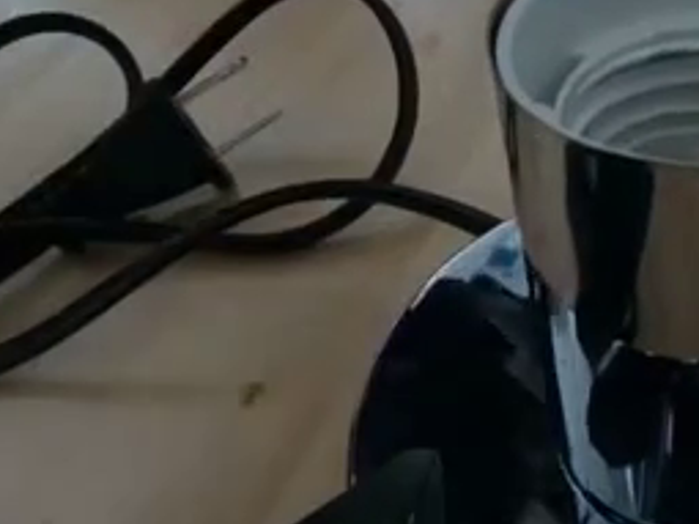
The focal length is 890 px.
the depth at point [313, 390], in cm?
roughly 17.0 centimeters

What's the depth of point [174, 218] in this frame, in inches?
roughly 8.5 inches

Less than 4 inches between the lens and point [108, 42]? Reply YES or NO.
NO

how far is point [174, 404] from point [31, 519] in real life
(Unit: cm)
roughly 3.0 centimeters

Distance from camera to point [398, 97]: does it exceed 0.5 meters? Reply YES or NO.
NO

